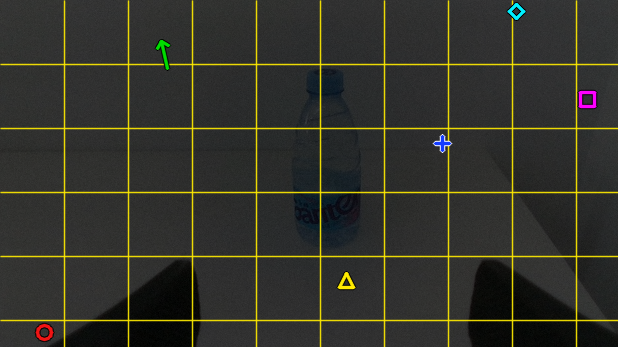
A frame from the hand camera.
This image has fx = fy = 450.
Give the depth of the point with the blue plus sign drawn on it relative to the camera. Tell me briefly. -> Close to 64.3 cm.
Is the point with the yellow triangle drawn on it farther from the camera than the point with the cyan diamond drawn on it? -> nope
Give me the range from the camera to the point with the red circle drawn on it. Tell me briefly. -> About 34.5 cm.
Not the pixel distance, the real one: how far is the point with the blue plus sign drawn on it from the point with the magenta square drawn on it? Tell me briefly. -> Straight line: 19.2 cm.
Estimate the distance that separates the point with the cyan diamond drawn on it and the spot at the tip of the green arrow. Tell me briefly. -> Roughly 44.9 cm.
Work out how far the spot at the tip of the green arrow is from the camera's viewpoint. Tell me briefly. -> 59.0 cm, roughly.
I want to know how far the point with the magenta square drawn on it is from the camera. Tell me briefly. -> I'd say 60.3 cm.
